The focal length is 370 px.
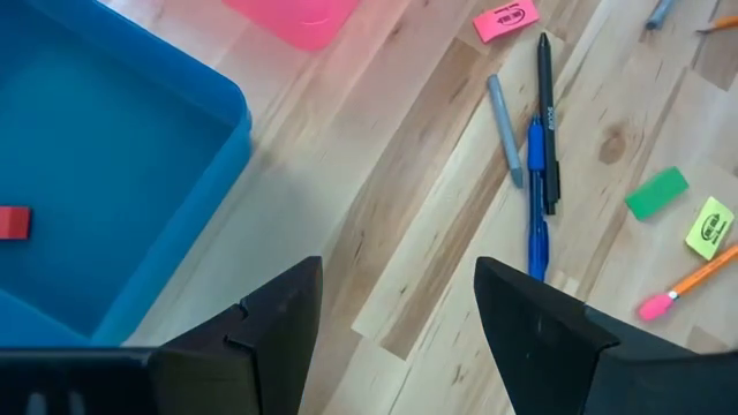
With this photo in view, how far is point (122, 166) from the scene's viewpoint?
0.825ft

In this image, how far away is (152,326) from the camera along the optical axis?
24.2 cm

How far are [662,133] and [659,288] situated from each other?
4.93 inches

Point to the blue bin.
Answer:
[234, 127]

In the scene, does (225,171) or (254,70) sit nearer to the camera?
(225,171)

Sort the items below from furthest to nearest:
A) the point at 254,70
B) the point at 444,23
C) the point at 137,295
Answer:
the point at 444,23 → the point at 254,70 → the point at 137,295

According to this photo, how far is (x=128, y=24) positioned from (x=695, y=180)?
16.25 inches

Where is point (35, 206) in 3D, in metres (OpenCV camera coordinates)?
(-0.220, -0.003, 0.241)

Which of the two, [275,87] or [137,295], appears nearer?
[137,295]

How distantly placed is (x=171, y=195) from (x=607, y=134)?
1.085ft

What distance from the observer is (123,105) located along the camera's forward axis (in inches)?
10.09

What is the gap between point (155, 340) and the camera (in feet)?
0.791

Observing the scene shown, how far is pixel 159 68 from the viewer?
24.0cm

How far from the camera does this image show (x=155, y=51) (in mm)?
215

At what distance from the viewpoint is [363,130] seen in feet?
0.901

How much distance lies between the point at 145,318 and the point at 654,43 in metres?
0.445

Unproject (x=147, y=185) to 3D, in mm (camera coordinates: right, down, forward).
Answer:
(-153, -17, 252)

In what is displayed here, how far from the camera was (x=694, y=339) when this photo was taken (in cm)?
28.1
